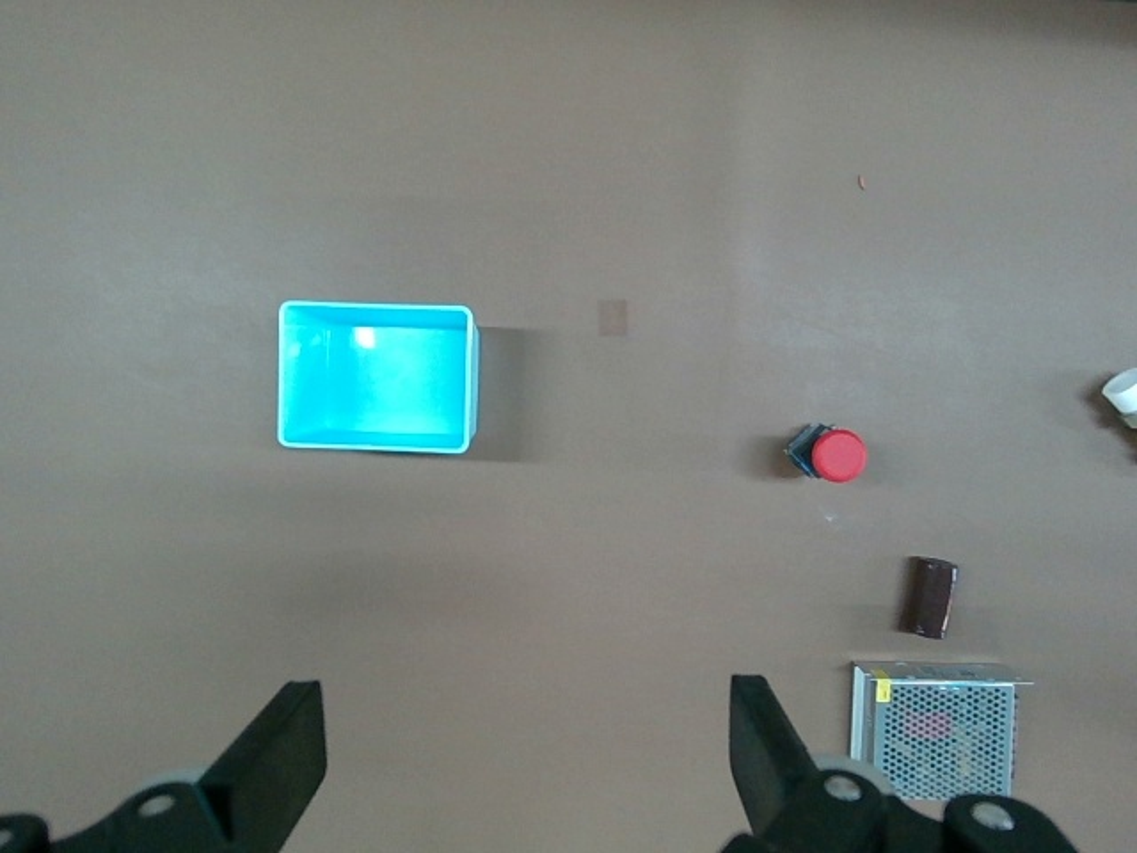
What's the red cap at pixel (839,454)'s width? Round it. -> 4cm
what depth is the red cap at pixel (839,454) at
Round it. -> 49cm
